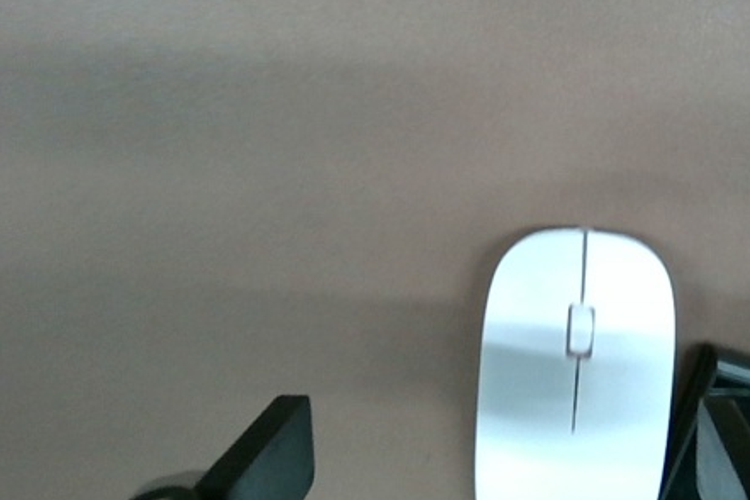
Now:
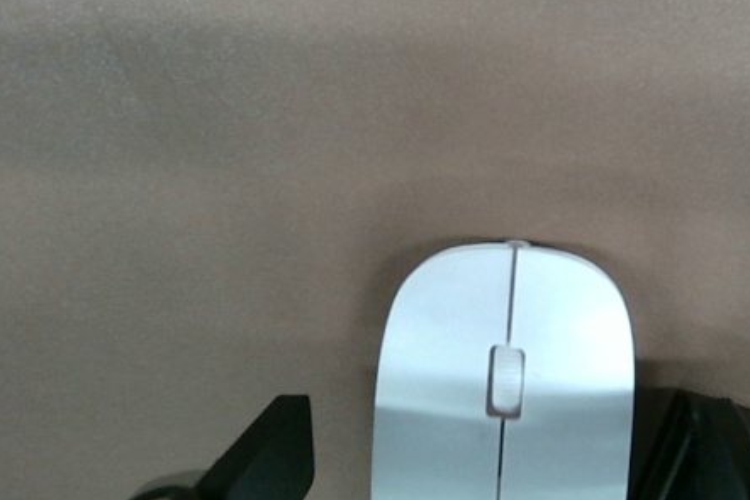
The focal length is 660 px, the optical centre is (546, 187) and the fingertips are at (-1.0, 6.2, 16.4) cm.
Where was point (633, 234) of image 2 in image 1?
[672, 223]
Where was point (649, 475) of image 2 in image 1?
[685, 403]
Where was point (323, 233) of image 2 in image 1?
[434, 223]
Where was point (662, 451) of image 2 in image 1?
[695, 386]
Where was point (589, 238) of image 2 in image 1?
[639, 225]
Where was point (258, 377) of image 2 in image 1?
[383, 333]
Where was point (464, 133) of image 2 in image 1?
[544, 146]
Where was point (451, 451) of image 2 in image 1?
[540, 382]
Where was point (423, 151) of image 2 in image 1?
[511, 161]
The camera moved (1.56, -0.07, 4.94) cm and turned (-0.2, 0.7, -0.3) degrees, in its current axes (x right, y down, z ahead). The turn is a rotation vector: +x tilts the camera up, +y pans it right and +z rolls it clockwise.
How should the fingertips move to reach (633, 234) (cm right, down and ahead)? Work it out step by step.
Match in image 1: (672, 223)
Lens distortion: small
Corrected for the turn = (672, 223) rotated by (0.2, -0.7, 0.3) degrees = (663, 221)
Shift in x = 663 - 633 = 30 px
Pixels from centre = 663 - 546 = 117 px
Depth = (focal length * move right - pixels from centre * move ahead) / shift = (660 * 1.56 - 117 * 4.94) / 30 = (1029.6 - 577.98) / 30 = 451.62 / 30 = 15.1 cm
Right of the camera = (x - centre x) * depth / focal length = (633 - 546) * 15.1 / 660 = 2.0 cm
Down from the camera = (y - centre y) * depth / focal length = (234 - 187) * 15.1 / 660 = 1.1 cm
From the fingertips = (right, down, depth) - fingertips = (2.0, 1.1, 15.1) - (-1.0, 6.2, 16.4) = (3.0, -5.1, -1.3) cm
Between the fingers? no
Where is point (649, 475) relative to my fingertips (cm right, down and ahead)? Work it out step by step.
Match in image 1: (685, 403)
Lens distortion: small
Corrected for the turn = (685, 403) rotated by (0.2, -0.7, 0.3) degrees = (675, 401)
Shift in y = 401 - 475 = -74 px
Pixels from centre = 401 - 187 = 214 px
Depth = (focal length * move down - pixels from centre * move ahead) / shift = (660 * (-0.07) - 214 * 4.94) / (-74) = (-46.2 - 1057.16) / (-74) = -1103.36 / (-74) = 14.9 cm
Right of the camera = (x - centre x) * depth / focal length = (649 - 546) * 14.9 / 660 = 2.3 cm
Down from the camera = (y - centre y) * depth / focal length = (475 - 187) * 14.9 / 660 = 6.5 cm
From the fingertips = (right, down, depth) - fingertips = (2.3, 6.5, 14.9) - (-1.0, 6.2, 16.4) = (3.3, 0.3, -1.5) cm
Between the fingers? maybe
